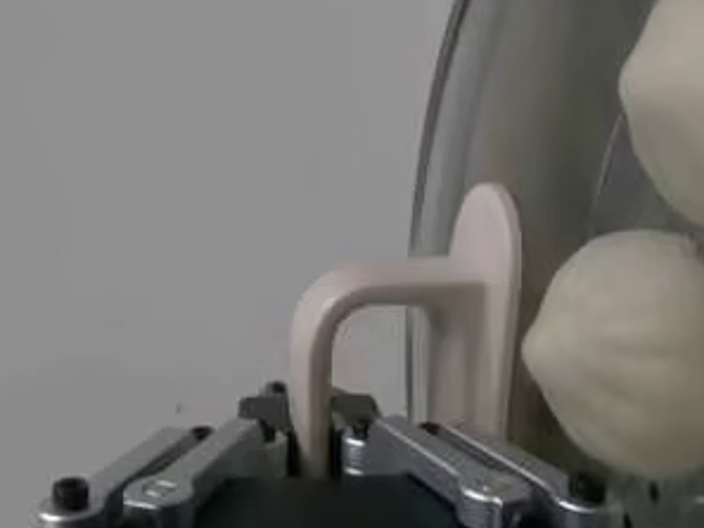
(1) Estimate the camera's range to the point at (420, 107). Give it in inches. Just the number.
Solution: 20.1
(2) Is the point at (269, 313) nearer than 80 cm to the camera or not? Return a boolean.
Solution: True
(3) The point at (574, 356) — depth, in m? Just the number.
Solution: 0.251
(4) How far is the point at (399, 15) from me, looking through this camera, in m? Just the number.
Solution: 0.502
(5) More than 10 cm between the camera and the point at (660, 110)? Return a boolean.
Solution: True
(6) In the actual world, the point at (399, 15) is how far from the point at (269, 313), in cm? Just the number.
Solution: 20.8
